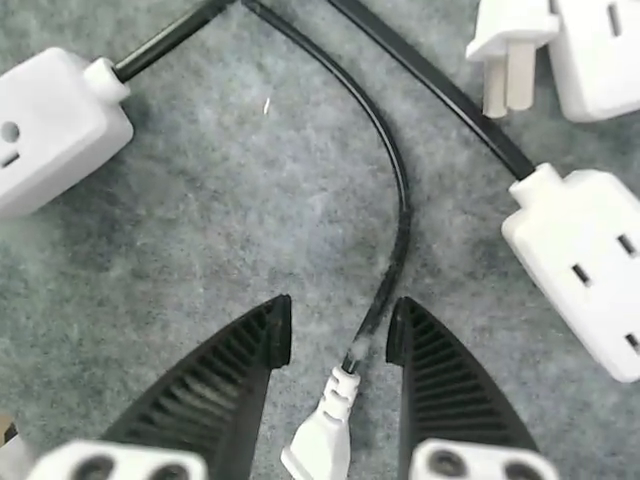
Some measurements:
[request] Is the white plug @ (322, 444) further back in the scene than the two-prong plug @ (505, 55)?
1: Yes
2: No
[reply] 1: Yes
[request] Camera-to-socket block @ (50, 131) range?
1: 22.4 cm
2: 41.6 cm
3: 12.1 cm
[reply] 3: 12.1 cm
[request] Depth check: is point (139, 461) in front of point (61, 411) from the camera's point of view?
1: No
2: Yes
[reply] 2: Yes
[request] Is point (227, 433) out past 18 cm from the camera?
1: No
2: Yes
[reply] 1: No
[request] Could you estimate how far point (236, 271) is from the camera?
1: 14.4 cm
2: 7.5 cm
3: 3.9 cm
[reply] 1: 14.4 cm
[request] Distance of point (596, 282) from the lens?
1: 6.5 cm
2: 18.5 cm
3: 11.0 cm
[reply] 3: 11.0 cm
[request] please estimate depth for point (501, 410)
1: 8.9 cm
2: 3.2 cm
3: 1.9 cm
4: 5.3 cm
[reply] 1: 8.9 cm
